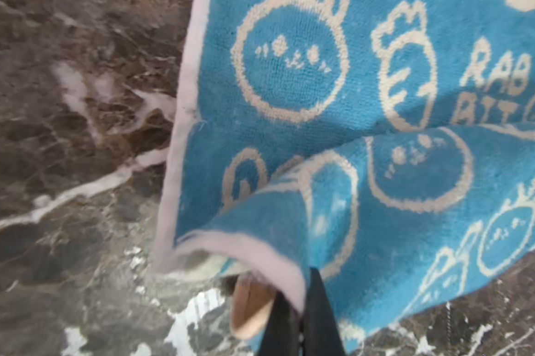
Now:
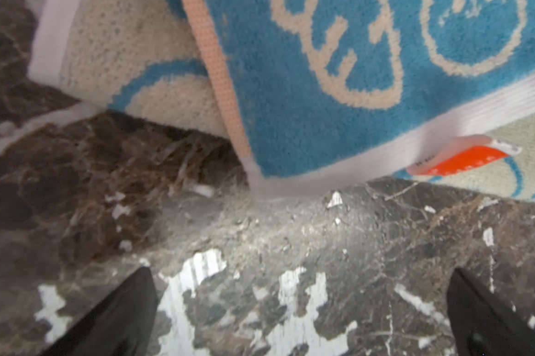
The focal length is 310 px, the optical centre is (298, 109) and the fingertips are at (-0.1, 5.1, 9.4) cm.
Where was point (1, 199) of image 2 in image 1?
[36, 258]
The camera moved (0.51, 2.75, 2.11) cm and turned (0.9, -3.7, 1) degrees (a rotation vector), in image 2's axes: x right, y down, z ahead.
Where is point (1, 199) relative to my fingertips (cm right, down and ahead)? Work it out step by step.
Same point in image 1: (36, 258)
Lens distortion: small
With the camera's turn undone = (36, 258) rotated by (-0.9, 3.7, -1) degrees = (69, 261)
Parallax in x = 69 - 1 = 68 px
Pixels from centre = 69 - 298 = -229 px
Depth = (focal length * move right - pixels from centre * move ahead) / parallax = (310 * 0.51 - (-229) * 2.11) / 68 = (158.1 - (-483.19)) / 68 = 641.29 / 68 = 9.4 cm
Right of the camera ~ -9.1 cm
Down from the camera ~ 2.6 cm
Offset = (right, down, depth) - fingertips = (-9.1, 2.6, 9.4) - (-0.1, 5.1, 9.4) = (-9.0, -2.5, 0.0) cm
Between the fingers? no
